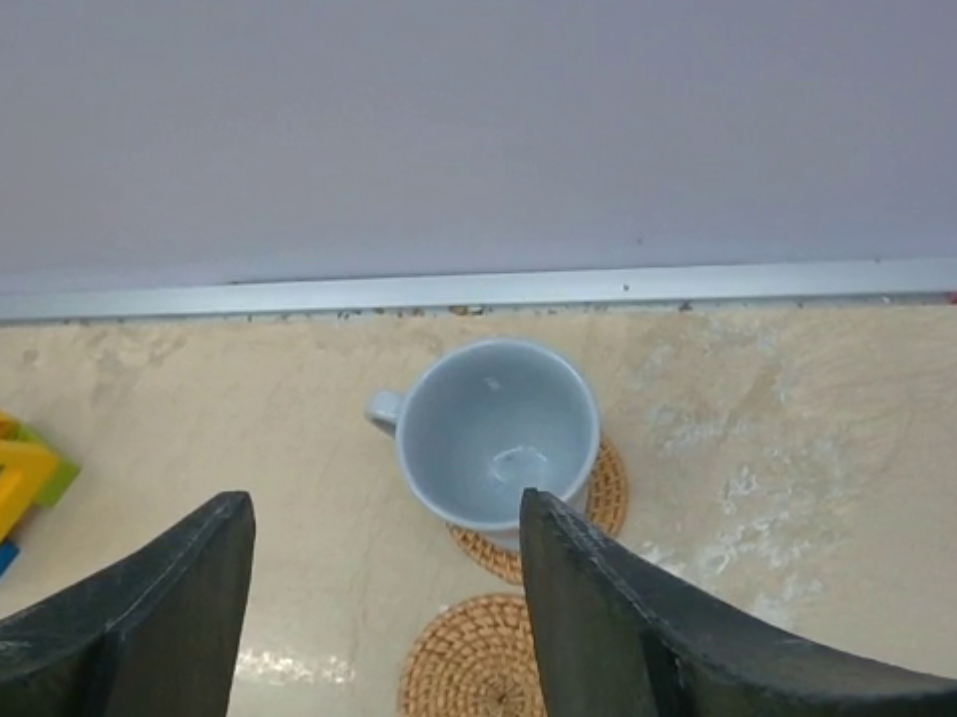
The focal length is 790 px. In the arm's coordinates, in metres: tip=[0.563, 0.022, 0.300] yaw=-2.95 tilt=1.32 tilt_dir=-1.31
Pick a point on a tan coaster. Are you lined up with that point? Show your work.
Tan coaster: at (474, 716)
Where the gripper would land if lowered straight down: (540, 674)
Error right in the picture ≈ -0.033 m
Error up in the picture ≈ -0.019 m
Picture right, in the arm's axes = (cos(yaw), sin(yaw)) = (cos(-2.95), sin(-2.95)) = (-0.982, -0.190)
Picture up, in the arm's axes = (-sin(yaw), cos(yaw)) = (0.190, -0.982)
Move = error right × picture right + error up × picture up = -0.033 × (-0.982, -0.190) + (-0.019) × (0.190, -0.982) = (0.029, 0.025) m
Target = tip + move = (0.563, 0.022) + (0.029, 0.025) = (0.592, 0.047) m
Distance to move = √(0.029² + 0.025²) = 0.038 m
Lined up (within 0.02 m)? 0.038 ≥ 0.02, so no
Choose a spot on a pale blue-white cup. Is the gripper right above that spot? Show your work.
Pale blue-white cup: at (500, 420)
Where the gripper would land if lowered straight down: (540, 674)
Error right in the picture ≈ -0.004 m
Error up in the picture ≈ 0.112 m
Picture right, in the arm's axes = (cos(yaw), sin(yaw)) = (cos(-2.95), sin(-2.95)) = (-0.982, -0.190)
Picture up, in the arm's axes = (-sin(yaw), cos(yaw)) = (0.190, -0.982)
Move = error right × picture right + error up × picture up = -0.004 × (-0.982, -0.190) + 0.112 × (0.190, -0.982) = (0.025, -0.109) m
Target = tip + move = (0.563, 0.022) + (0.025, -0.109) = (0.588, -0.087) m
Distance to move = √(0.025² + (-0.109)²) = 0.112 m
Lined up (within 0.02 m)? 0.112 ≥ 0.02, so no
